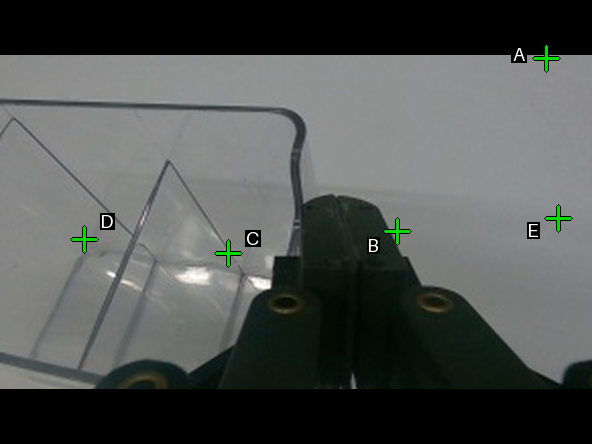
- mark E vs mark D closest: mark E
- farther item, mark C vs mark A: mark A
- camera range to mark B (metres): 0.189
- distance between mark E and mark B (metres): 0.065
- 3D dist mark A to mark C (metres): 0.188
